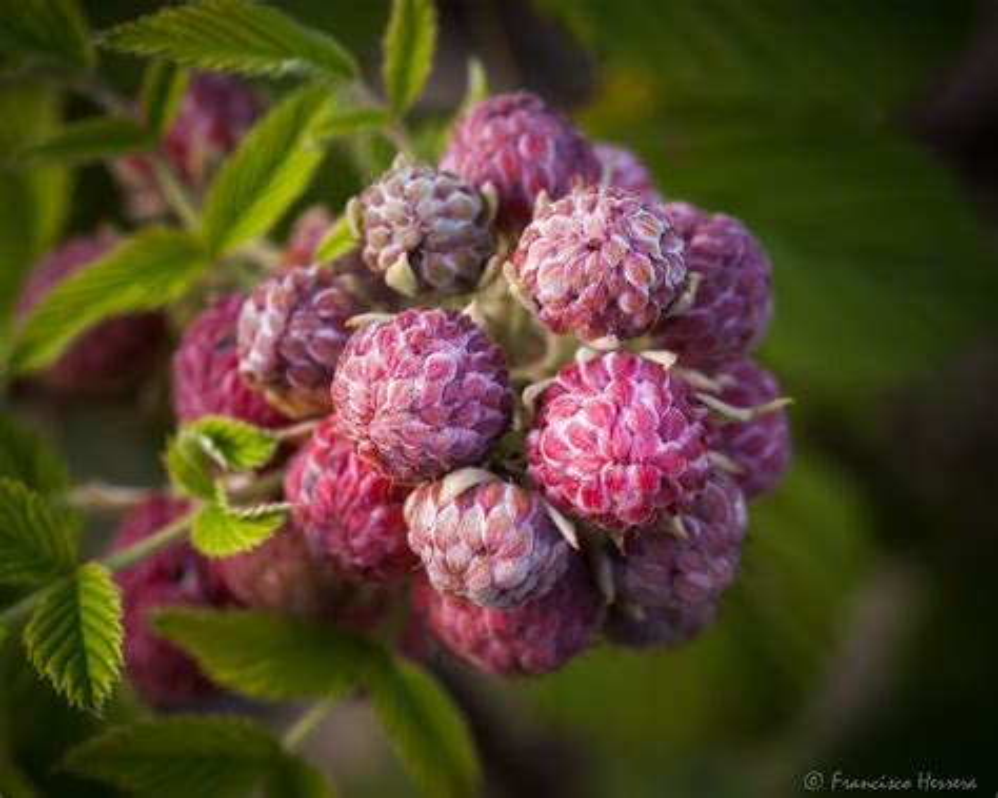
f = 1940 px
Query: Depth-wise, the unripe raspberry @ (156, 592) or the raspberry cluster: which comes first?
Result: raspberry cluster
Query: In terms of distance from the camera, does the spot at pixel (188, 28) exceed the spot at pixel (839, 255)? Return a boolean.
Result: false
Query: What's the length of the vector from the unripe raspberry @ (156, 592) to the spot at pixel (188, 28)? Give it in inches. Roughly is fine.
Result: 2
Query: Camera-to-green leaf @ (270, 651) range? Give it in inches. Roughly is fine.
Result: 6
